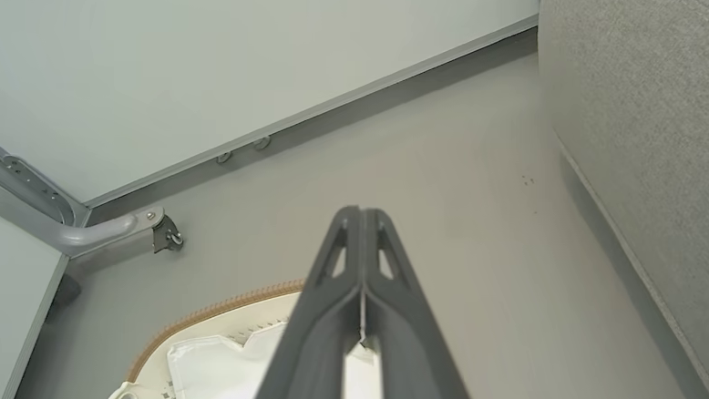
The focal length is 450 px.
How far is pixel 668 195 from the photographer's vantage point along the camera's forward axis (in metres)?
0.27

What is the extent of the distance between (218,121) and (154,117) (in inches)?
4.25

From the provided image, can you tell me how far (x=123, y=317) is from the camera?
762 millimetres

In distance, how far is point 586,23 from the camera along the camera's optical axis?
1.077 ft

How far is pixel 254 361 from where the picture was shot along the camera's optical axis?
51.4 cm

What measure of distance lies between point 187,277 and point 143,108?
297mm

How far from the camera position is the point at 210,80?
721 mm

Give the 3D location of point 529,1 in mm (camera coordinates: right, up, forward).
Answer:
(267, 302, 672)

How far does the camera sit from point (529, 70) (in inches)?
28.80

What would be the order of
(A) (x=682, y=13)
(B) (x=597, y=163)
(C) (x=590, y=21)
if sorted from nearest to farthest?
(A) (x=682, y=13)
(C) (x=590, y=21)
(B) (x=597, y=163)

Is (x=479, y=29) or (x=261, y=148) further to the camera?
(x=261, y=148)

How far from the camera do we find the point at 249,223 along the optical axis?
77.6cm

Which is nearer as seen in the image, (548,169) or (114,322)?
(548,169)

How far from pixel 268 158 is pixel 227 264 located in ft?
0.77

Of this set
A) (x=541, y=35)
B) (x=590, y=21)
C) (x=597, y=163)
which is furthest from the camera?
(x=541, y=35)

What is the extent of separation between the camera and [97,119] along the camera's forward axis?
2.474 feet

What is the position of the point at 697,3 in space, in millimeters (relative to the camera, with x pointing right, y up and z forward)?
(189, 108, 240)

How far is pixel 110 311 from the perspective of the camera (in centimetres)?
78.8

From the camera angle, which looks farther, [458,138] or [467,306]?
[458,138]

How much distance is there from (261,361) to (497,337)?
264mm

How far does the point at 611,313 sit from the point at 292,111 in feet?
1.83

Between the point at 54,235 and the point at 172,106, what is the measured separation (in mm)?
311

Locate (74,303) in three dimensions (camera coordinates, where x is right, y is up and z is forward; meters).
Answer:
(-0.533, -0.199, 0.841)
